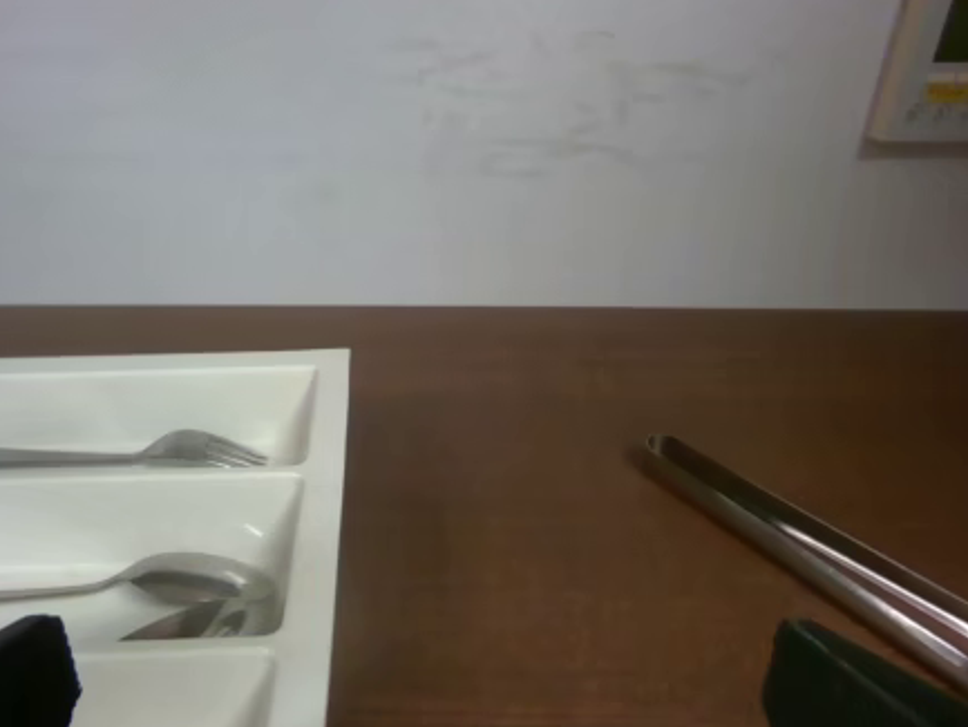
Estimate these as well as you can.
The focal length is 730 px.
Q: Suppose the picture is rotated 270 degrees counterclockwise. Is the fork at (x=186, y=448) then in the bottom or top half?
A: top
Q: Going by the picture, should the spoon at (x=186, y=578) be shifted right or left to make it less off-centre?
A: right
Q: If y grows downward from the top of the photo, does the spoon at (x=186, y=578) have a smaller y than the fork at (x=186, y=448)?
A: no
Q: If a scanner read this picture from top to bottom, which of the fork at (x=186, y=448) or the spoon at (x=186, y=578) would get scanned first?
A: the fork
